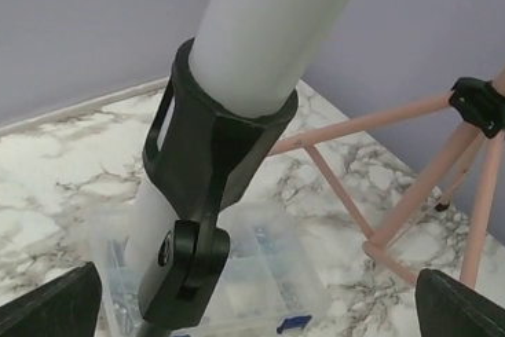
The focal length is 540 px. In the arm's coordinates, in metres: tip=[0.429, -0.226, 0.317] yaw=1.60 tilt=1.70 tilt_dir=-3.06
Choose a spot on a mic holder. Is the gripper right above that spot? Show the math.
Mic holder: at (204, 151)
Where the gripper would land: below the picture
Gap right in the picture ≈ -0.022 m
Gap up in the picture ≈ 0.037 m
Picture right, in the arm's axes = (cos(yaw), sin(yaw)) = (cos(1.60), sin(1.60)) = (-0.029, 1.000)
Picture up, in the arm's axes = (-sin(yaw), cos(yaw)) = (-1.000, -0.029)
Move = gap right × picture right + gap up × picture up = -0.022 × (-0.029, 1.000) + 0.037 × (-1.000, -0.029) = (-0.036, -0.023) m
Goal = tip + move = (0.429, -0.226) + (-0.036, -0.023) = (0.393, -0.249) m
Length of the move = √((-0.036)² + (-0.023)²) = 0.043 m
Lined up (within 0.02 m)? 0.043 ≥ 0.02, so no
